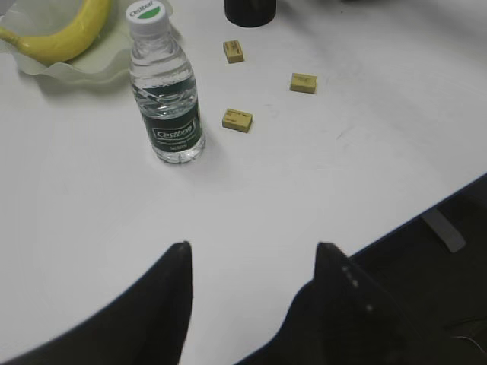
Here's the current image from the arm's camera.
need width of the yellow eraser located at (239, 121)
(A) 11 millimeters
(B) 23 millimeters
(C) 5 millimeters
B

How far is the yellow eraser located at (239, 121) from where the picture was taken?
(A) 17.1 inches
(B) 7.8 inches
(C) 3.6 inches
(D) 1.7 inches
A

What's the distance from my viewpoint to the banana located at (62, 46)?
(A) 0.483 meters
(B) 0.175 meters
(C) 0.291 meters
A

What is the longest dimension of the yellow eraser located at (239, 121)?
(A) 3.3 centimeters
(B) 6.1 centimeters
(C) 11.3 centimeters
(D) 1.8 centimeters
A

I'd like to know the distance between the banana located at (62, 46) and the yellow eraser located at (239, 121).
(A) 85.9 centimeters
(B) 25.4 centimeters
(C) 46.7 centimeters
B

